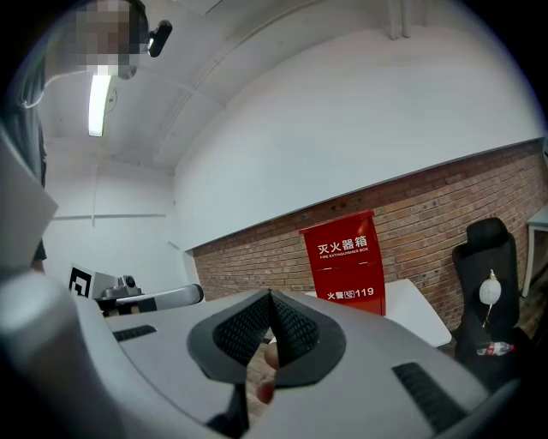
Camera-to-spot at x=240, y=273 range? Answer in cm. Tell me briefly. It's 146.0 centimeters away.
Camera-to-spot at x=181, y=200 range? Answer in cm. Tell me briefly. It's 199.5 centimeters away.
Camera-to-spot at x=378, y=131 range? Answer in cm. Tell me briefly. It's 60.6 centimeters away.
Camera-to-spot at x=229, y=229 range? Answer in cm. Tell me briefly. It's 132.0 centimeters away.
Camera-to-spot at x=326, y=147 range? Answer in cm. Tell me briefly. It's 79.5 centimeters away.
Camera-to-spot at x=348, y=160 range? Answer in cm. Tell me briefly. It's 72.7 centimeters away.
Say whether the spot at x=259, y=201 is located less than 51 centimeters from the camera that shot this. nope
